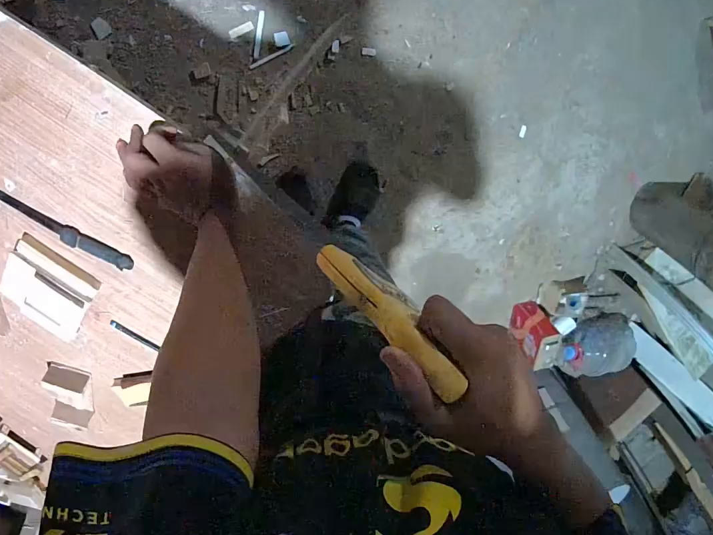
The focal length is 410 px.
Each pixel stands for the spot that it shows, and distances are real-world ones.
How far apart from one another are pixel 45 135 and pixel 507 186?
139.5cm

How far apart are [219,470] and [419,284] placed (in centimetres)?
133.7

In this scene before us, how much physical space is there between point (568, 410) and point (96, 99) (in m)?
2.11

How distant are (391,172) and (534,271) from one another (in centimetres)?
79.7

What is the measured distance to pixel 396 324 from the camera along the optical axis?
26.1 centimetres

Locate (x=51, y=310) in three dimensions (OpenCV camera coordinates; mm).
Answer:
(-423, 61, 455)

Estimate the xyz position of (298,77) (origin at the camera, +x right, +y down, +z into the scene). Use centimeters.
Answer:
(-15.6, -55.4, 109.8)

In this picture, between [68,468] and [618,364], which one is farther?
[618,364]

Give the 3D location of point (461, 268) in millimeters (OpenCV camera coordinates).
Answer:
(396, 3, 1520)

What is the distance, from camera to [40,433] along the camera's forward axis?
60.2cm

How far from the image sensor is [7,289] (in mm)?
434

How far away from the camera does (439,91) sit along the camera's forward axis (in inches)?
47.95

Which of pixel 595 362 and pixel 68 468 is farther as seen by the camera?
pixel 595 362

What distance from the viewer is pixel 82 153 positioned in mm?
416

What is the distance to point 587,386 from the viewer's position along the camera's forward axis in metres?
1.82

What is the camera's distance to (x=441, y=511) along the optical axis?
235 mm

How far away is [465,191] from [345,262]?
1.20 m

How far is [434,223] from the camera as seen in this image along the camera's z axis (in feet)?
4.70

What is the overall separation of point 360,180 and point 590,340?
1322 mm

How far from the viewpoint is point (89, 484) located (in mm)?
184
